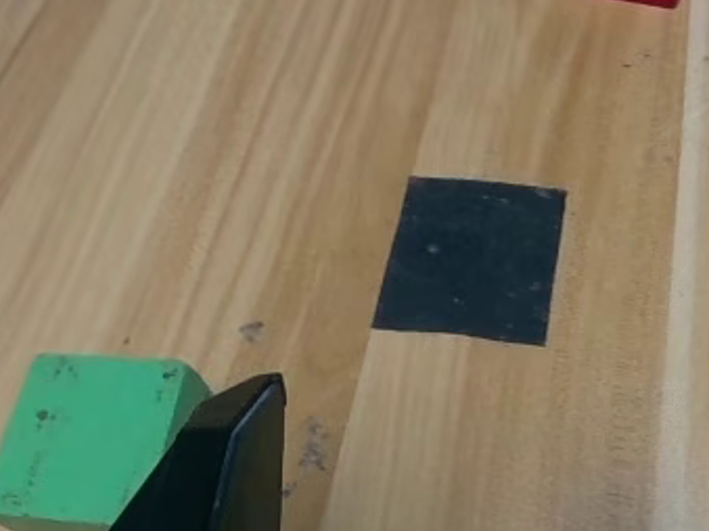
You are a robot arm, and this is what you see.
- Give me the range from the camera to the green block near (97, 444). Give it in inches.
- 7.4 inches
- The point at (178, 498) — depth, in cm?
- 8.8 centimetres
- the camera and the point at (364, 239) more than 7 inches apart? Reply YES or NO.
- YES
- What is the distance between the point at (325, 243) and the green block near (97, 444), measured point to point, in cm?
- 9.9 centimetres
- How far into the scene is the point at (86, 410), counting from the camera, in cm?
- 19.3 centimetres
